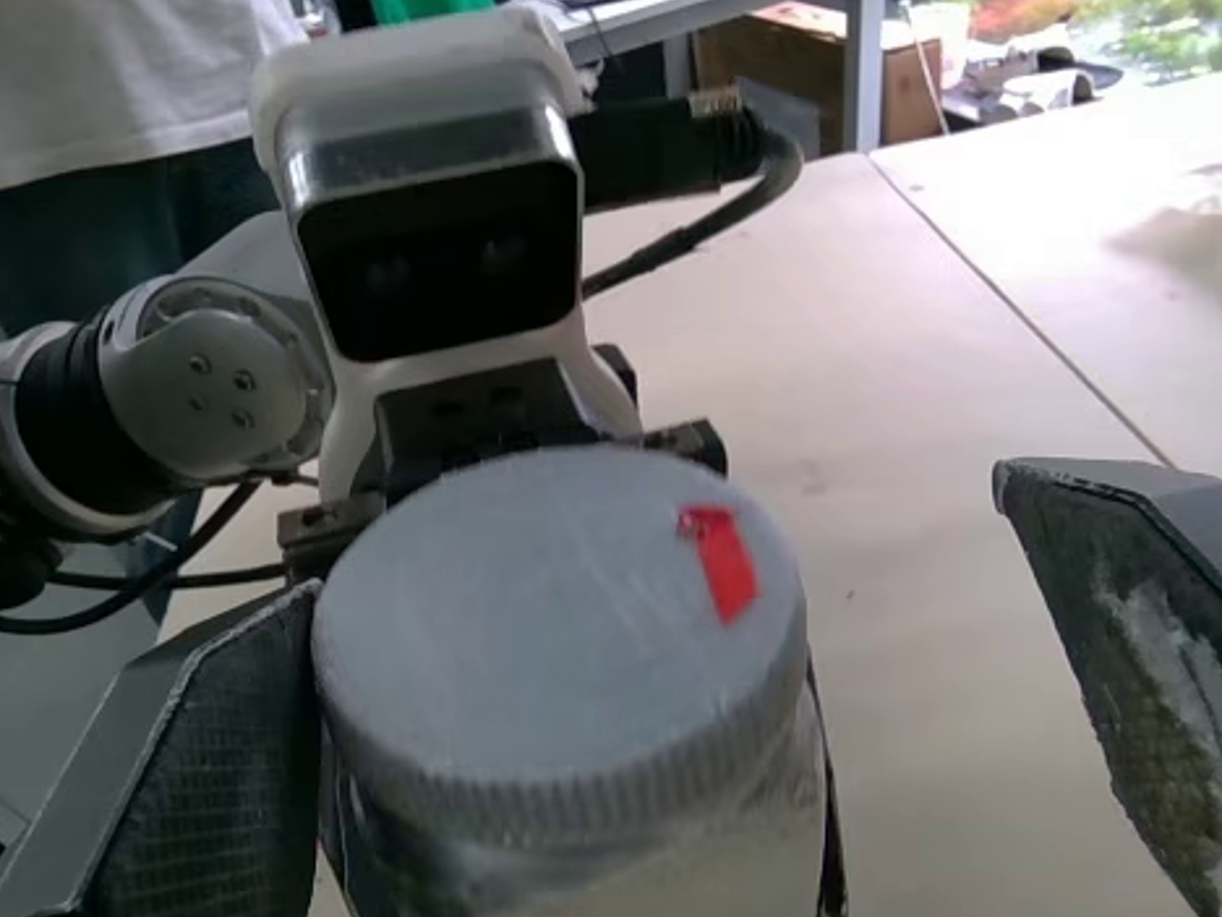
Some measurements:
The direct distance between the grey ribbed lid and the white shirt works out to 1.05 m.
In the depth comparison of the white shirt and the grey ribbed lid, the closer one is the grey ribbed lid.
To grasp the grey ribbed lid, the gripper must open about 0.04 m.
